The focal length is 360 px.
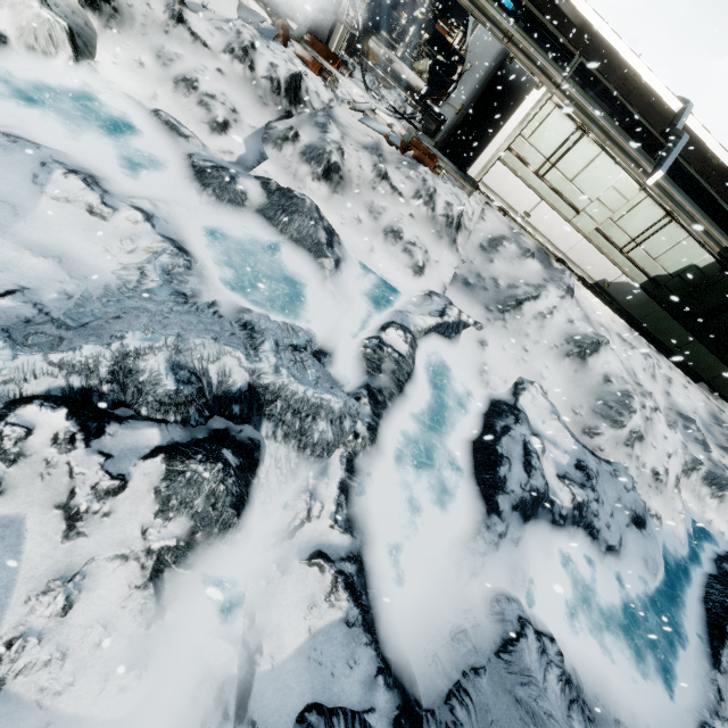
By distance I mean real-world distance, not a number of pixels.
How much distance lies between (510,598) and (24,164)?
28.4ft

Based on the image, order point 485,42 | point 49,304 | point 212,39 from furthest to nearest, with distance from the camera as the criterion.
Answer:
point 485,42, point 212,39, point 49,304

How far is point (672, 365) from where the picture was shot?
12.9 meters

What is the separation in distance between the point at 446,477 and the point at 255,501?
10.6ft

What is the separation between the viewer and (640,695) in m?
5.62

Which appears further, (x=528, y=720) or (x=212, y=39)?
(x=212, y=39)

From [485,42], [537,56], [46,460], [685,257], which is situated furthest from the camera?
[685,257]

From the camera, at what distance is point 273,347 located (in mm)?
4742

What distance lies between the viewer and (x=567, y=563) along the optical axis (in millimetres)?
6418

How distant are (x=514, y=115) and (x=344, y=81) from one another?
481cm

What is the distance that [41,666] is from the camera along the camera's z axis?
2607 millimetres

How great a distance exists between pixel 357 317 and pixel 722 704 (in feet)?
29.9

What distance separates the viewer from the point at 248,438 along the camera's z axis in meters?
4.22

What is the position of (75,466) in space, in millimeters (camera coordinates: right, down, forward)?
(-2446, 873, 3088)

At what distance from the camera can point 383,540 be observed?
4.79 meters

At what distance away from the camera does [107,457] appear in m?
3.23

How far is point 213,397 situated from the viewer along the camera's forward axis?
13.6 feet

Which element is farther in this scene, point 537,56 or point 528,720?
point 537,56

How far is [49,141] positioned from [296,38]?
24.2 ft

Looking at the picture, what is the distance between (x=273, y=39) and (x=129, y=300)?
8916mm

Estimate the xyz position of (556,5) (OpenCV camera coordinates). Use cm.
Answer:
(538, -1002, 1016)

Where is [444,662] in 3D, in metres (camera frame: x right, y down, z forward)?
(0.92, 3.42, 4.17)

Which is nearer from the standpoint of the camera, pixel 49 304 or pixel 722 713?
pixel 49 304
